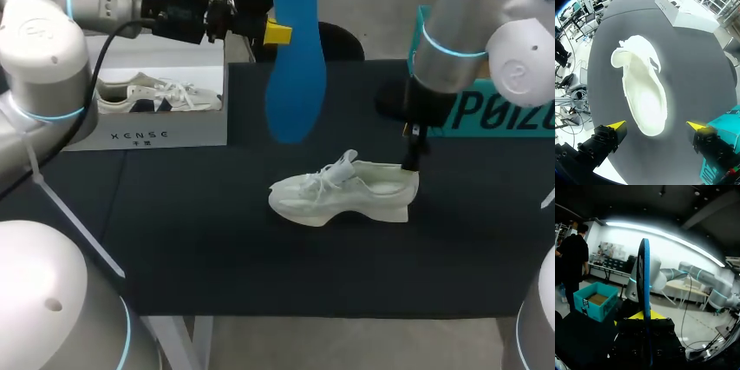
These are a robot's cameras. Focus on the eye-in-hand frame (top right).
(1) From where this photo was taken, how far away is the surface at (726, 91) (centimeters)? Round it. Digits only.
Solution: 25
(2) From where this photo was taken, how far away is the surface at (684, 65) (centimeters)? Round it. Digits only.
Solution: 26
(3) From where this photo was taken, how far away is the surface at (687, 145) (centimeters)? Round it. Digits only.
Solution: 23
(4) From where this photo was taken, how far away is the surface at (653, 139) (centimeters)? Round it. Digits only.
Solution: 24
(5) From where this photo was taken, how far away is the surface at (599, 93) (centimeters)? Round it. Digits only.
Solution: 25
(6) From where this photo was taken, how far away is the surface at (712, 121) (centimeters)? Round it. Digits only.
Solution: 23
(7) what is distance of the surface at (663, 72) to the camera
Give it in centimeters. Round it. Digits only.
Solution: 26
